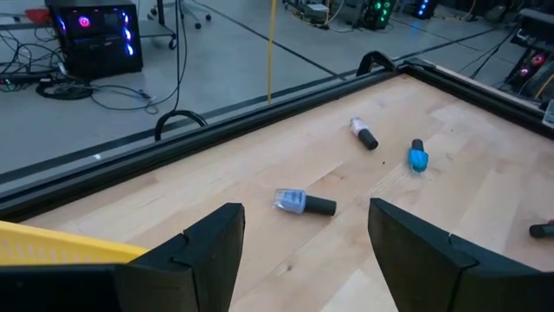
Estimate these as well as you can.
(1) Is the pale-blue bottle seen at (302, 202) less than 38 cm from the gripper's fingertips? Answer yes or no.
Solution: yes
